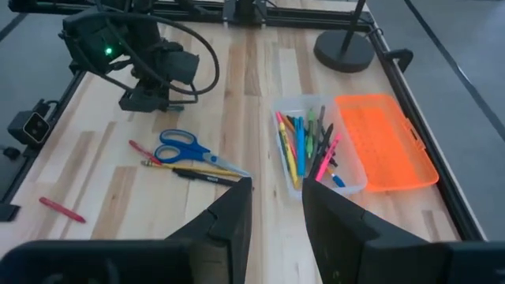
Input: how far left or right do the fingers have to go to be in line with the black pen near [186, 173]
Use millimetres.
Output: left: 127
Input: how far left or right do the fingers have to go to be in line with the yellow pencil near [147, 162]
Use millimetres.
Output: left: 197
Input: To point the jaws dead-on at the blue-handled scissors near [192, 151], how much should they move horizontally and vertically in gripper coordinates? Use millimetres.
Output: left: 123, down: 121
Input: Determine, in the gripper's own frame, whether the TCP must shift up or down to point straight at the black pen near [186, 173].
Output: down
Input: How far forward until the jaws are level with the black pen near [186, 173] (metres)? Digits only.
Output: 0.301
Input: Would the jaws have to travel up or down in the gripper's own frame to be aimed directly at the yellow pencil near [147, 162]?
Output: down
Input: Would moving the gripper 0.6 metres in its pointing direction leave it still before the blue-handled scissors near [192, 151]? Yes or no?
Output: No
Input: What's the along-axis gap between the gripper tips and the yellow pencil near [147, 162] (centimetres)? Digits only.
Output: 31.4
